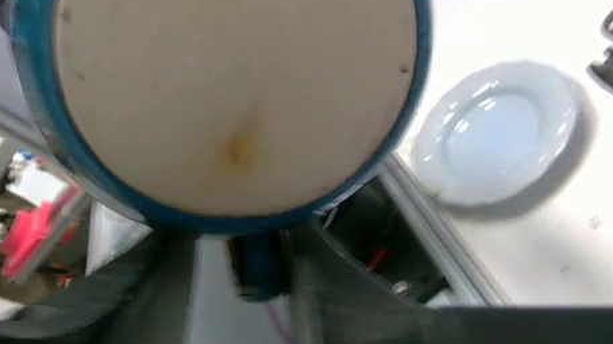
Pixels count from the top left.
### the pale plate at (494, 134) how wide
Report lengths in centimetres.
14.7

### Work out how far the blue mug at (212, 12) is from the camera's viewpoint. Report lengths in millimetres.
94

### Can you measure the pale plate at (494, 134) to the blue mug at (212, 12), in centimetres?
43.2

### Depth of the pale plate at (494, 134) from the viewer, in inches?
18.4

